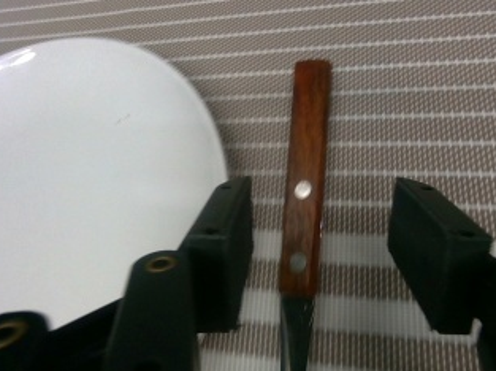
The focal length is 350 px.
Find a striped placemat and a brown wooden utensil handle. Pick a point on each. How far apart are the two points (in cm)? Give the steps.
Striped placemat: pixel (477, 97), depth ≈ 13.7 cm
Brown wooden utensil handle: pixel (306, 175), depth ≈ 13.2 cm
Difference in the image plane ≈ 7.6 cm
Depth difference = 13.7 − 13.2 = 0.5 cm
Straight-line distance = √(difference in the image plane² + depth difference²) = √(7.6² + 0.5²) = 7.6 cm
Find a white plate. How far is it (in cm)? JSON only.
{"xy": [89, 162], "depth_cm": 16.0}
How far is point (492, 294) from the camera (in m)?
0.07
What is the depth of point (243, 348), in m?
0.12
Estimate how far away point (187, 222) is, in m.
0.14
